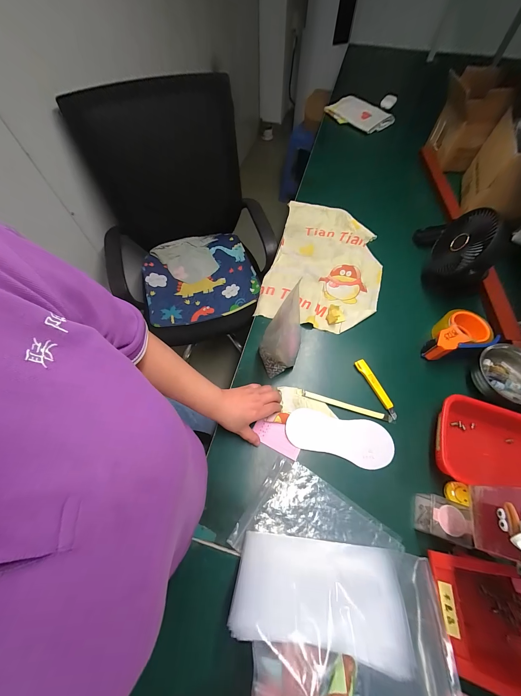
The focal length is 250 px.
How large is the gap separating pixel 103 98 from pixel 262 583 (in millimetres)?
1360

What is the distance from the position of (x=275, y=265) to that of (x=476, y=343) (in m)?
0.504

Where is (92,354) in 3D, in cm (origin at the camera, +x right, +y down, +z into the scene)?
(-13.0, 0.5, 19.6)

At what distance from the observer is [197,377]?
0.416m

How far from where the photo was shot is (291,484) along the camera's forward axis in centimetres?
45.3

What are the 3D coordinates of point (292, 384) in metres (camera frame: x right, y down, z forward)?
(0.068, 0.077, 0.540)

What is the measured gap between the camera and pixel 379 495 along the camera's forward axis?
0.451 meters

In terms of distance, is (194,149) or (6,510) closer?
(6,510)

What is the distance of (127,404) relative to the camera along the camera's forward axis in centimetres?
20.5

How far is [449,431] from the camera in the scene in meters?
0.501

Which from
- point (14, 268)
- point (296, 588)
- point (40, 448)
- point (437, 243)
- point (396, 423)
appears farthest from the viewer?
point (437, 243)

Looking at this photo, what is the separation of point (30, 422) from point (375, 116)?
153.8 centimetres

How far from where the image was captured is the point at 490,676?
30.9cm

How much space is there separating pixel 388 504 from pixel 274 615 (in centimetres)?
25.6

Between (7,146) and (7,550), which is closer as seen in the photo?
(7,550)

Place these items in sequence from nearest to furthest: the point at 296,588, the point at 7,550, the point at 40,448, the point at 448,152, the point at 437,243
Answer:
the point at 7,550, the point at 40,448, the point at 296,588, the point at 437,243, the point at 448,152

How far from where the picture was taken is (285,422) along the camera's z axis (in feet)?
1.637

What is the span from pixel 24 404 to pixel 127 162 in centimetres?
111.4

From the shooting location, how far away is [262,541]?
0.393 metres

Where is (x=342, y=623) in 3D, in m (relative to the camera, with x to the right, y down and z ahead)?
(0.095, 0.320, 0.295)

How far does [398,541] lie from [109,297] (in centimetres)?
55.9

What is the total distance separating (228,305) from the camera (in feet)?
3.395
